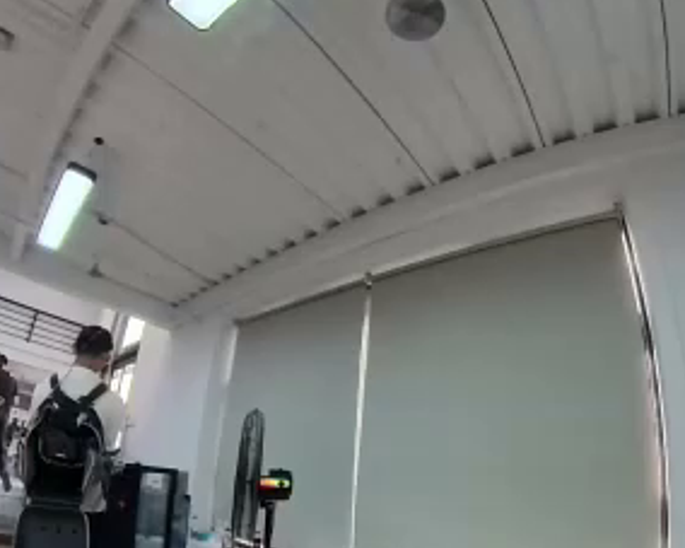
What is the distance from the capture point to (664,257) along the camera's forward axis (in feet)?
4.481

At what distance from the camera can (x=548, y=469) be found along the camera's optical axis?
4.628 ft

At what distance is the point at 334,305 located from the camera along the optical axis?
2997 mm

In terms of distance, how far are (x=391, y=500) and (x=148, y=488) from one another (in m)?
1.676

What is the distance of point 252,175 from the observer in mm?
2535

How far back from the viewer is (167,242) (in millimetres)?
3313

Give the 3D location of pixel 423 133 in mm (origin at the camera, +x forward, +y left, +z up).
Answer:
(2108, -446, 825)

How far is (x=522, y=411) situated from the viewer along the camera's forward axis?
1.649 metres

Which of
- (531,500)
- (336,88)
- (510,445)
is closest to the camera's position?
(531,500)

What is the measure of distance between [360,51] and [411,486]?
2.329 m

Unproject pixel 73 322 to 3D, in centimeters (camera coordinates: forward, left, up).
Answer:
(694.1, 566.6, -71.4)

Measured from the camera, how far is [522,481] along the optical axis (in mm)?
1462

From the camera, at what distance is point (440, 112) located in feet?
6.458

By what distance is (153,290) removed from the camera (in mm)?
4186

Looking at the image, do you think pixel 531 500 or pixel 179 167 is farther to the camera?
pixel 179 167

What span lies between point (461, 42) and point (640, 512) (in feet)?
7.637

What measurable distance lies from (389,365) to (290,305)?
4.421 feet

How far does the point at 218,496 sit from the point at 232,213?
8.216ft

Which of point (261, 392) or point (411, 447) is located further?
point (261, 392)

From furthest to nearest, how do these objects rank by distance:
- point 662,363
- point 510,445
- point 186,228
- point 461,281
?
1. point 186,228
2. point 461,281
3. point 510,445
4. point 662,363

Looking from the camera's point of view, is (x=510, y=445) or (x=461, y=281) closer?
(x=510, y=445)

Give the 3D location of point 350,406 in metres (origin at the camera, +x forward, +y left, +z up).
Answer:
(2.407, -0.045, -0.911)

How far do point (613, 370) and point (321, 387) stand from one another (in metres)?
1.984
